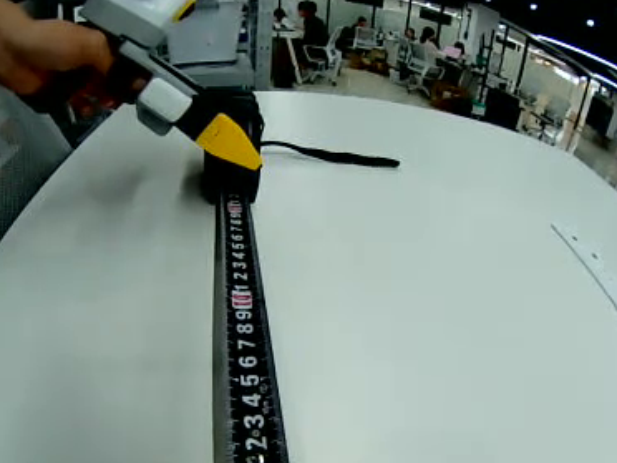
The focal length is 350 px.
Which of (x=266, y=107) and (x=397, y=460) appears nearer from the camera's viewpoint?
(x=397, y=460)

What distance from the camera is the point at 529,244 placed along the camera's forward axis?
11.81 inches

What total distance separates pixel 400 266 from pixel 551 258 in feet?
0.613

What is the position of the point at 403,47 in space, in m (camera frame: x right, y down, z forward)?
(1.533, -2.943, 4.848)

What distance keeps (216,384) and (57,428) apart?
83mm

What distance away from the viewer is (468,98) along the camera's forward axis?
412.7 cm

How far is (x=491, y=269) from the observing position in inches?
9.96

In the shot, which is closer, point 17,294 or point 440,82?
point 17,294

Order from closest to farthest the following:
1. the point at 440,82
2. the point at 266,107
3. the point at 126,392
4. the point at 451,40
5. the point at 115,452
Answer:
the point at 115,452
the point at 126,392
the point at 266,107
the point at 440,82
the point at 451,40

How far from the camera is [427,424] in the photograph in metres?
0.143

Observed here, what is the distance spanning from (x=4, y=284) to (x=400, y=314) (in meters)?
0.272

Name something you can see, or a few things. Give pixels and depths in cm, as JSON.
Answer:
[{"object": "case", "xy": [229, 165], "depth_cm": 26.3}, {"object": "blade", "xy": [242, 331], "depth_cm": 16.0}]

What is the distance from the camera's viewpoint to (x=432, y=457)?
0.128 meters

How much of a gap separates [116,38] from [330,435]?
0.949 feet

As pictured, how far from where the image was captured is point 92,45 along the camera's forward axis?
0.619ft

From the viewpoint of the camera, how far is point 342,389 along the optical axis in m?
0.154

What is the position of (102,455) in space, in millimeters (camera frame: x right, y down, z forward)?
(-87, 92, 107)

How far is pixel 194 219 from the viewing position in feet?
0.841
